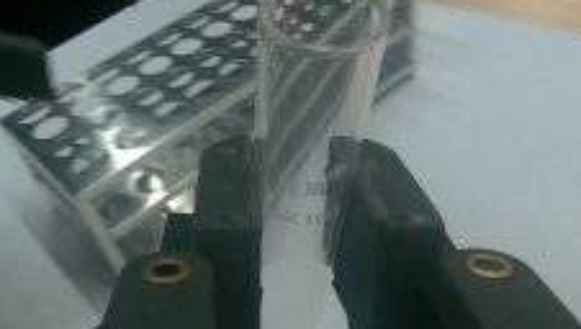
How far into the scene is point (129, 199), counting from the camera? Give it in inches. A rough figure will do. About 11 in.
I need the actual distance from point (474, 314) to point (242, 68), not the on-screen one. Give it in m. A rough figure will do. About 0.25 m.
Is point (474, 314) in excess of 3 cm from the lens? Yes.
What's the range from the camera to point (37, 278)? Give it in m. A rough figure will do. About 0.31 m.
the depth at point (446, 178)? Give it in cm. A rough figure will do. About 32 cm.
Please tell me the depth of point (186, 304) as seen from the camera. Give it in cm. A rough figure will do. About 7 cm.
